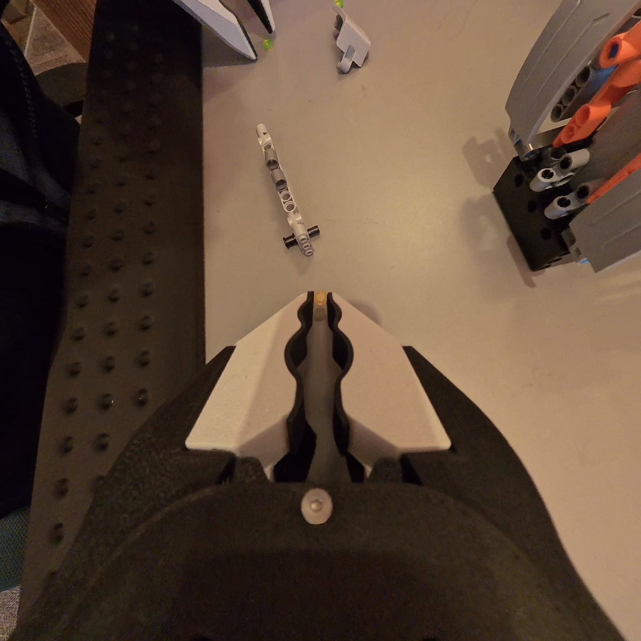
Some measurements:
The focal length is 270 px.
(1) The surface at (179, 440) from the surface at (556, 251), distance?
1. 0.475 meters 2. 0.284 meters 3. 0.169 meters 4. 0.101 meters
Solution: 3. 0.169 meters
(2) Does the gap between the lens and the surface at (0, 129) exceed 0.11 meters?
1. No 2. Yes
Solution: 2. Yes
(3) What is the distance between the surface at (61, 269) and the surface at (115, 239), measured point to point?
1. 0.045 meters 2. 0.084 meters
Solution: 1. 0.045 meters
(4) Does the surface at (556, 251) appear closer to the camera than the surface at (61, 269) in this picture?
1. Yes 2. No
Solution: 1. Yes
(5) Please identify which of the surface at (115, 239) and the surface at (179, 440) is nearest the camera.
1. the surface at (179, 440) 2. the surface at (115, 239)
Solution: 1. the surface at (179, 440)
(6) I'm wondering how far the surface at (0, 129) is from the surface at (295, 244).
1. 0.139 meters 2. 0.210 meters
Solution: 2. 0.210 meters
